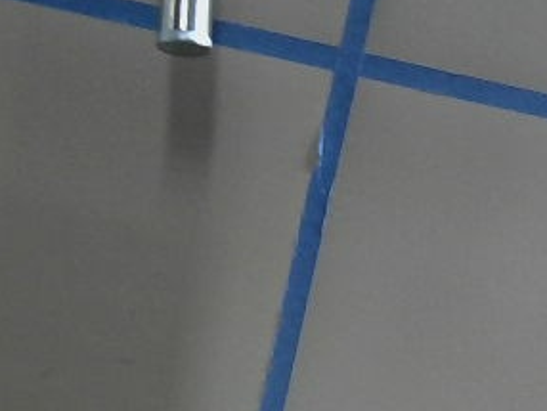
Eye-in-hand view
[request] Say whether the spot at pixel column 4, row 394 is located less than 20 cm from the camera that shot this. (Y/N)
[reply] N.
[request] Looking at this photo, what's the depth of the spot at pixel column 381, row 29? Reply in plain English.
[reply] The camera is separated from the spot at pixel column 381, row 29 by 36.2 cm.
[request] What's the distance from my viewpoint to the spot at pixel column 77, row 121? Reply in plain English.
[reply] The depth at the spot at pixel column 77, row 121 is 36.9 cm.
[request] Depth reading at the spot at pixel column 129, row 402? Reply in plain English.
[reply] The z-distance from the camera to the spot at pixel column 129, row 402 is 36.5 cm.
